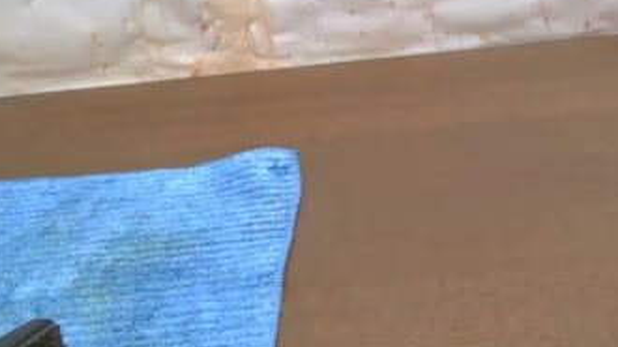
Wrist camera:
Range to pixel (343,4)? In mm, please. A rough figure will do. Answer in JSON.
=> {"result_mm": 583}
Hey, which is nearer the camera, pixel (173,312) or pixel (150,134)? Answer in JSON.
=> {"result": "pixel (173,312)"}
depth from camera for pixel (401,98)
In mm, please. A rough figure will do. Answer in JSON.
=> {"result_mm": 528}
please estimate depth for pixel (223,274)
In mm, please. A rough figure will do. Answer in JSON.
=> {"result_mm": 366}
